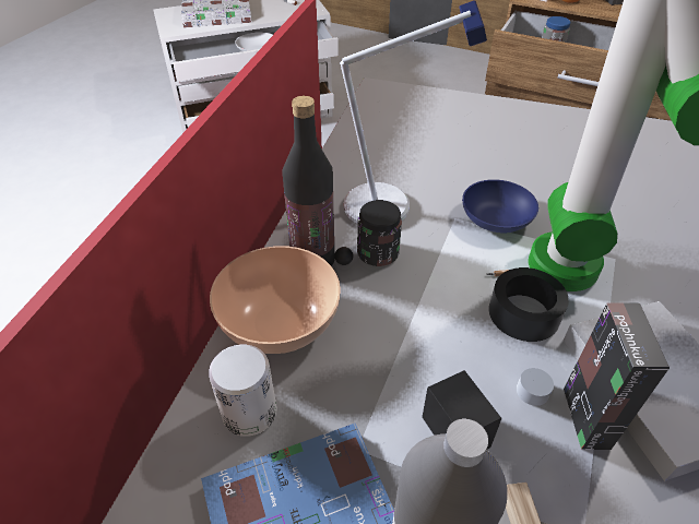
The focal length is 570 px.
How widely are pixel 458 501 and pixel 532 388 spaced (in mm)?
381

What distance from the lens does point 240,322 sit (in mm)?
864

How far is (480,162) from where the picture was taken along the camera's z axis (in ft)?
3.863

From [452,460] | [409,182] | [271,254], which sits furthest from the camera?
[409,182]

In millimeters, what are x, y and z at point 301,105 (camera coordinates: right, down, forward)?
(-64, -210, 757)

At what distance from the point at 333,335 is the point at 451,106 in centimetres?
72.1

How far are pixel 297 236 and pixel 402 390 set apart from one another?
0.290 m

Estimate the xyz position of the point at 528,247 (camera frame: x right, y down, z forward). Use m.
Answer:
(0.313, -0.026, 0.998)

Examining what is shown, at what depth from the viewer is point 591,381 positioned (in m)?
0.705

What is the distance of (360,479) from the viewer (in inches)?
27.00

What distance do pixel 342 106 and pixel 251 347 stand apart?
218.7 cm

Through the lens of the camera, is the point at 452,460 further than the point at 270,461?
No

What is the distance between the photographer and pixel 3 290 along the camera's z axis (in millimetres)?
1886

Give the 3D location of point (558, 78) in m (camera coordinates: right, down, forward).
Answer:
(0.544, -0.480, 1.482)

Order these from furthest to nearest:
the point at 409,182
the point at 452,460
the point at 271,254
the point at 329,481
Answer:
1. the point at 409,182
2. the point at 271,254
3. the point at 329,481
4. the point at 452,460

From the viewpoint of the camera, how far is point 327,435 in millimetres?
727

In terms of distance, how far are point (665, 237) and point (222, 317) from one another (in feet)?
2.571

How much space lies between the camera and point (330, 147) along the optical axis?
1214mm

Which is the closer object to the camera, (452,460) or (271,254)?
(452,460)

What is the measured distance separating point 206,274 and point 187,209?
170 millimetres

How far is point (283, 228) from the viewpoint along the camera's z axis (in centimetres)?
103.3

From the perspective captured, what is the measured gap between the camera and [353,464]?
69.9 cm
